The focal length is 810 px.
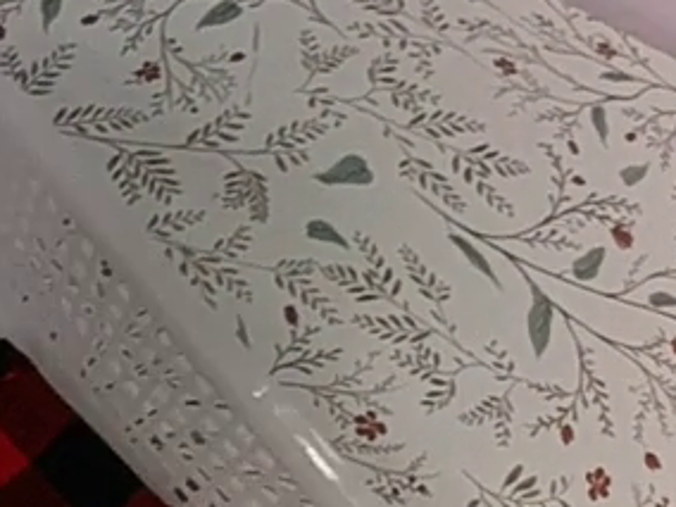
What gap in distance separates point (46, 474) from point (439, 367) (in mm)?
194

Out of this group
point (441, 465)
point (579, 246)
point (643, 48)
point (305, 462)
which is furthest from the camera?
point (643, 48)

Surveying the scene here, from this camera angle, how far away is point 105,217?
0.854 feet

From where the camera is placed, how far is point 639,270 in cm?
46.0

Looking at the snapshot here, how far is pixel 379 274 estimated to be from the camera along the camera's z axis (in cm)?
40.6

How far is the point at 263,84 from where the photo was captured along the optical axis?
43.3cm

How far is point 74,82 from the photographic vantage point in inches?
15.74

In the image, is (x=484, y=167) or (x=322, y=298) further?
(x=484, y=167)

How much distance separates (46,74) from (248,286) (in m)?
0.154

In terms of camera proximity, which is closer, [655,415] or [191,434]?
[191,434]

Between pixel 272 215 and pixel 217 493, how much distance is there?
0.158 m

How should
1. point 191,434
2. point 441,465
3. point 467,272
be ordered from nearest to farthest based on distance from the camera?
point 191,434 → point 441,465 → point 467,272

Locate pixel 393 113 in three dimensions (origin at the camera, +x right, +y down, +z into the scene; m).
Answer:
(0.032, -0.079, 0.452)

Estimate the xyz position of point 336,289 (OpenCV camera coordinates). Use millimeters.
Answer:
(-1, 17, 396)

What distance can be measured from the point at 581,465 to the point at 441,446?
8.0 centimetres

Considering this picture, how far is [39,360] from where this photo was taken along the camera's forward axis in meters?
0.332

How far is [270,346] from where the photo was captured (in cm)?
37.3

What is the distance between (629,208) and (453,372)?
0.556 feet

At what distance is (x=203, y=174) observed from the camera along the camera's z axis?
0.400 metres

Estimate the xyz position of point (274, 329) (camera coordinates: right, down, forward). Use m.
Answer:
(-0.029, 0.036, 0.377)

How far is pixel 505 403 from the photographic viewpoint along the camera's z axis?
0.398 metres

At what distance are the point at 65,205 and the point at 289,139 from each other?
0.586 feet

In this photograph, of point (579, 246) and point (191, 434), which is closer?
point (191, 434)
